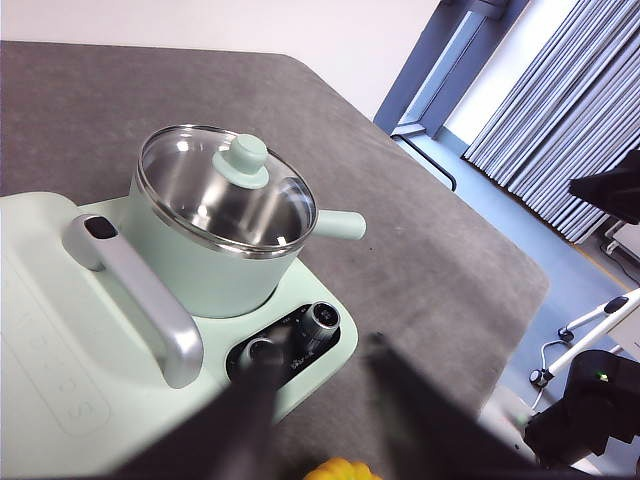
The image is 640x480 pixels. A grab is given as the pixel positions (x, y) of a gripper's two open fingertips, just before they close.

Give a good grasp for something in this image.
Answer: [[92, 325], [187, 300]]

